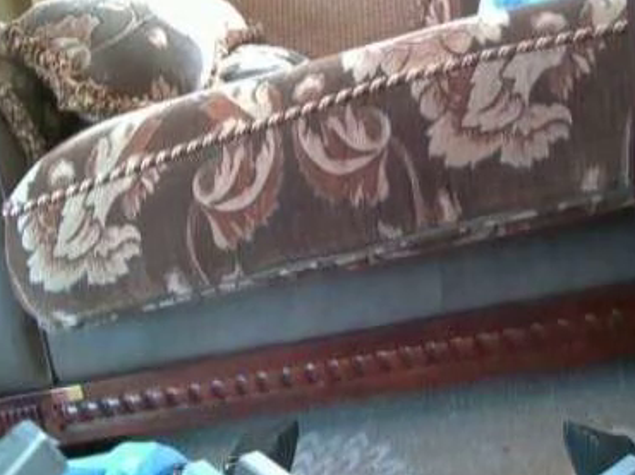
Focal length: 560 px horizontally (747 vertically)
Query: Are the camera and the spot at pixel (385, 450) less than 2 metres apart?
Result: yes
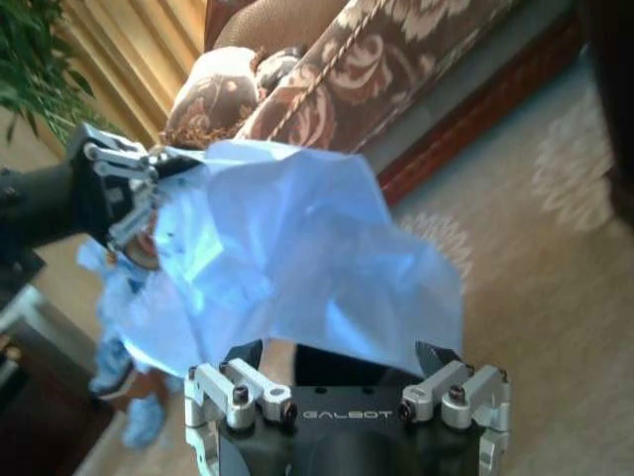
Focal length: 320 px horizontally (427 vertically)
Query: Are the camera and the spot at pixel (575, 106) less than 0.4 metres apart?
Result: no
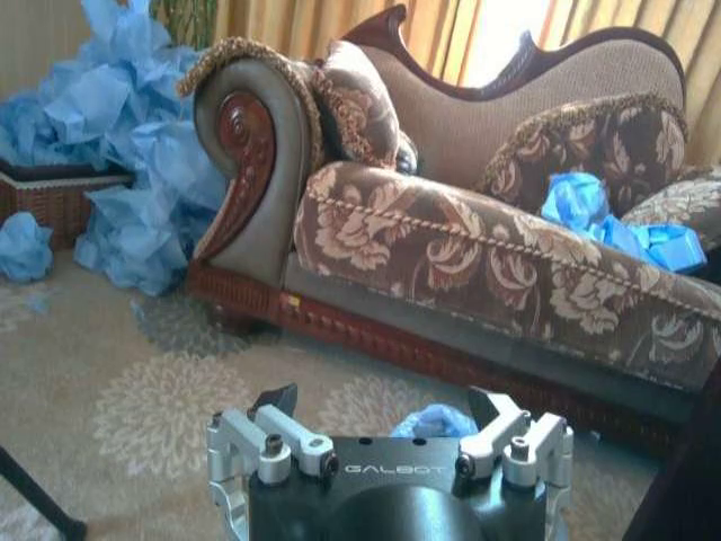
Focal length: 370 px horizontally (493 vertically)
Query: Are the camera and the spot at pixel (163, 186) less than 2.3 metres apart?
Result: yes
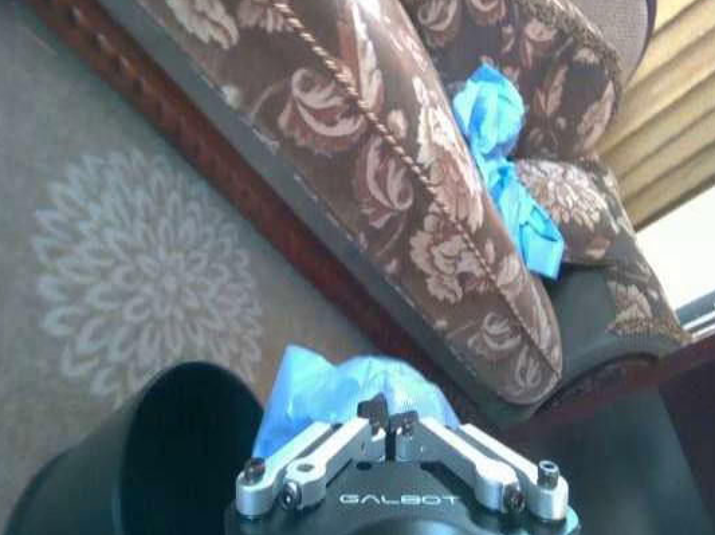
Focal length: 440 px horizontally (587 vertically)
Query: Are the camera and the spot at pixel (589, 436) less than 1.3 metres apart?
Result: yes
